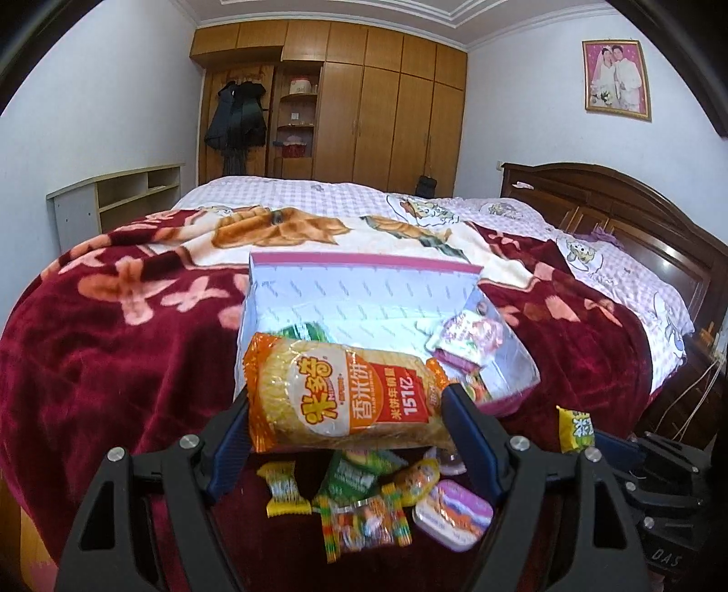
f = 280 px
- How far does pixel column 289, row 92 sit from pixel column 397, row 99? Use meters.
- 1.19 metres.
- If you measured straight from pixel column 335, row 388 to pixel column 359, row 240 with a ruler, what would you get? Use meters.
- 0.58 metres.
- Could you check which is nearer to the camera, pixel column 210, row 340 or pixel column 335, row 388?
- Pixel column 335, row 388.
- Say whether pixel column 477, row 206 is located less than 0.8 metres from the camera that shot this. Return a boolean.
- False
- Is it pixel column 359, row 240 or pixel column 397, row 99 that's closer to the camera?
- Pixel column 359, row 240.
